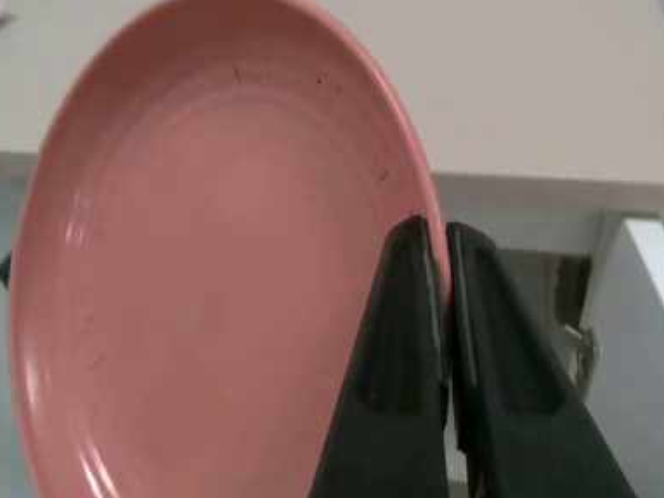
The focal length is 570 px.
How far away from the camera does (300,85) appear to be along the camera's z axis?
178mm

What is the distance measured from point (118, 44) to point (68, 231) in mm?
83

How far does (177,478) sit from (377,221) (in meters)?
0.123

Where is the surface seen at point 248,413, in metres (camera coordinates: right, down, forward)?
(-0.028, 0.056, 0.193)

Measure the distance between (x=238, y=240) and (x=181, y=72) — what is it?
0.063 metres

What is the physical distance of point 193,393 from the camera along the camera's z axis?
209 mm

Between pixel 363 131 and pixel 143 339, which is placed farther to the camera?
pixel 143 339

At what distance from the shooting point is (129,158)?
22.7 centimetres

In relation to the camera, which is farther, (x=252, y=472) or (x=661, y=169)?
(x=661, y=169)

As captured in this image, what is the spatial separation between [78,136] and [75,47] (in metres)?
0.276

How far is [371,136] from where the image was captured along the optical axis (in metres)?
0.160

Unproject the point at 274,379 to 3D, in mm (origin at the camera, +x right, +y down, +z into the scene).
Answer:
(-18, 43, 187)

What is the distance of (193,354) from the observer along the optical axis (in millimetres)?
210

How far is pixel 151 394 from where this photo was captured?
221 mm

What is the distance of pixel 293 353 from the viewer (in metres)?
0.182

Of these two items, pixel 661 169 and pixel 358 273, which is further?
pixel 661 169

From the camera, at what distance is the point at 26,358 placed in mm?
241

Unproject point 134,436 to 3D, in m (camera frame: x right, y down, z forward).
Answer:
(-0.075, 0.072, 0.223)

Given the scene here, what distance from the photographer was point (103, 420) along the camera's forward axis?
23.2 cm

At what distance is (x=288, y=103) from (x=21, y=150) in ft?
0.769

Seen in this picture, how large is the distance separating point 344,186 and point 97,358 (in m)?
0.134
